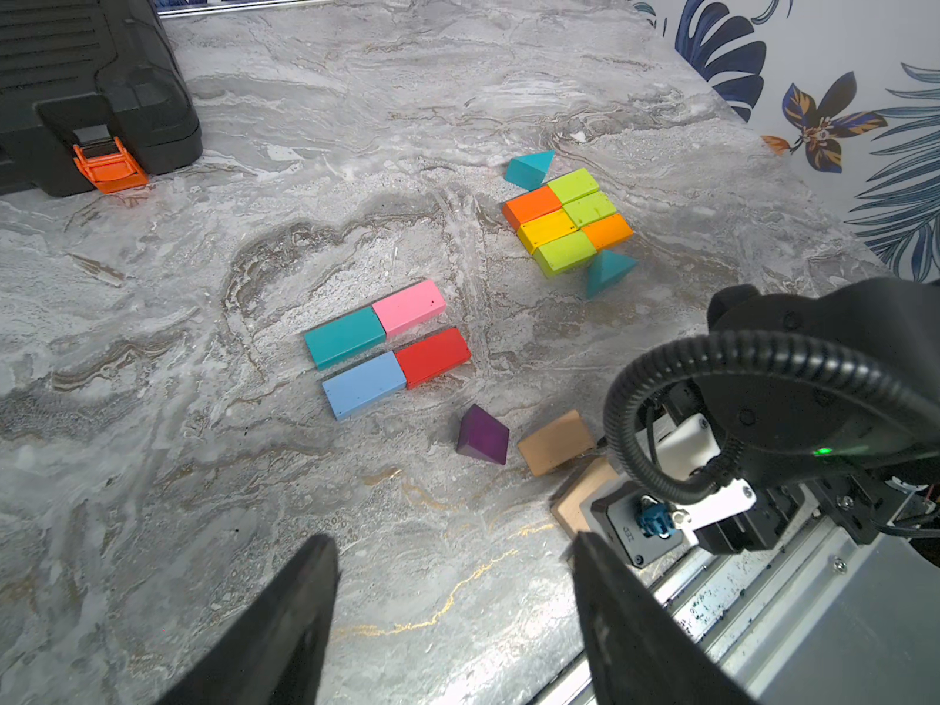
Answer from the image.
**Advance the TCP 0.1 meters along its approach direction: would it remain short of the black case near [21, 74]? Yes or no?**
Yes.

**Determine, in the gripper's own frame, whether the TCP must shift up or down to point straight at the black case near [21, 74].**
Up.

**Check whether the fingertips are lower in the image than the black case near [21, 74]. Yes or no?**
Yes.

